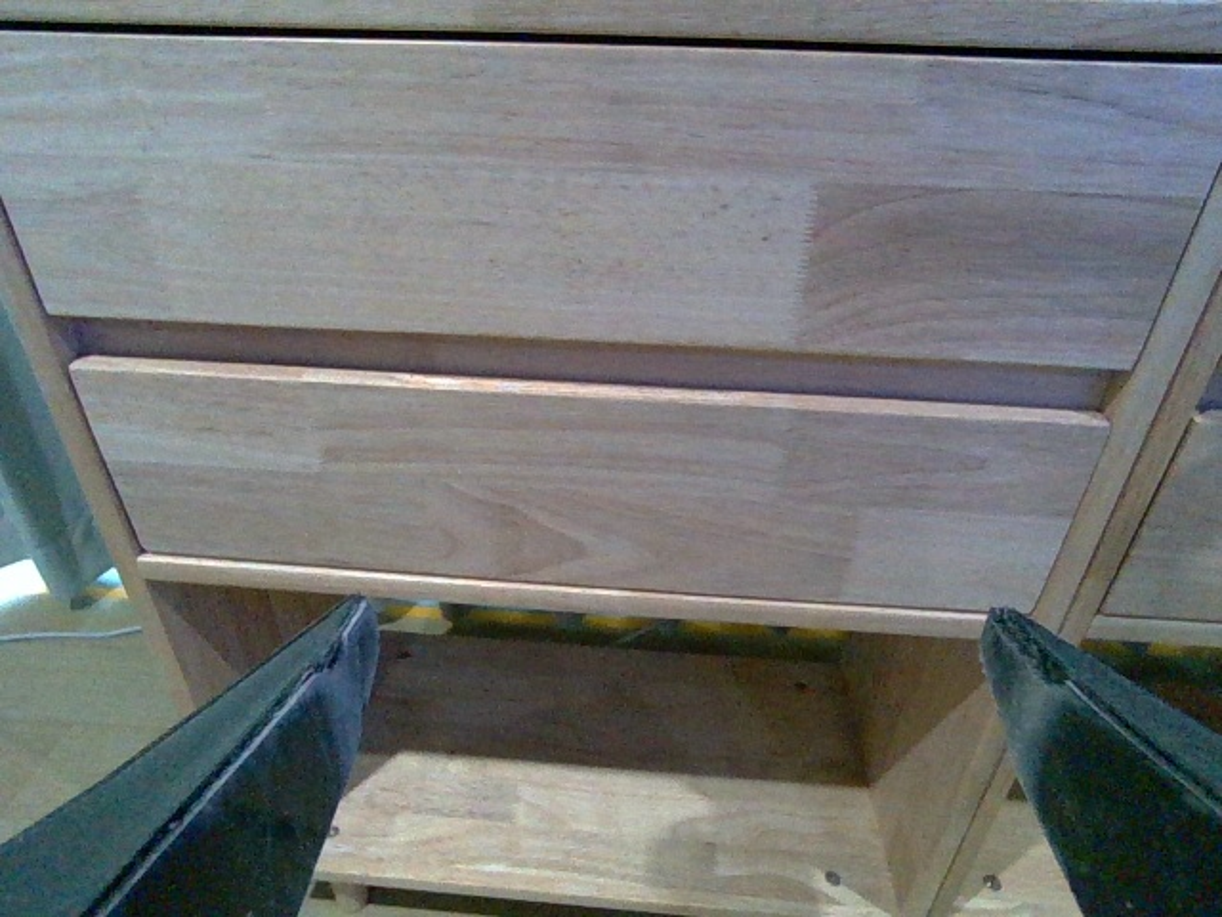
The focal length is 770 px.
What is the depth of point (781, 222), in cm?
33.5
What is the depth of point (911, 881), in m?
0.613
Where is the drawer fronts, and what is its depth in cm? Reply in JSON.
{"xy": [571, 480], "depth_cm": 41.9}
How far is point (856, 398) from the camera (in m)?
0.390
